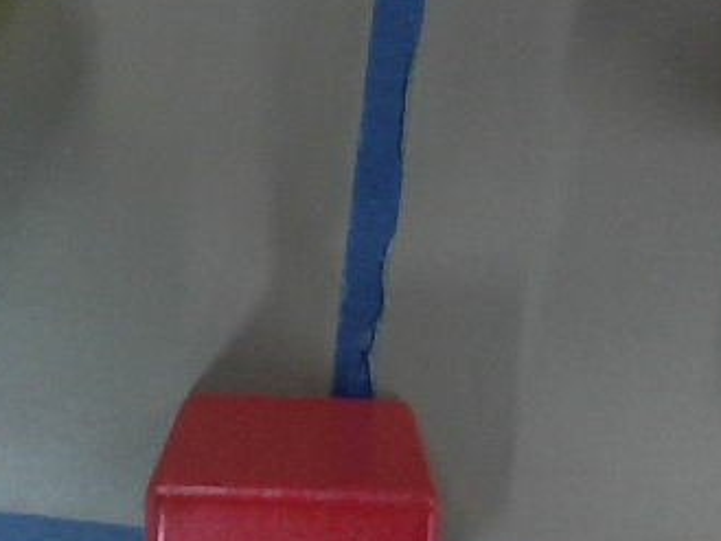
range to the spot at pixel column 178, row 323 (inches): 8.4
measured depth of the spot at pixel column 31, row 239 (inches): 8.2
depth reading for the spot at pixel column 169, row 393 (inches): 8.5
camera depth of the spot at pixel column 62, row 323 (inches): 8.3
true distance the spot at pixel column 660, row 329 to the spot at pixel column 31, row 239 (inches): 5.2
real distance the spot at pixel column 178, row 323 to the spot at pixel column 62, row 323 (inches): 1.0
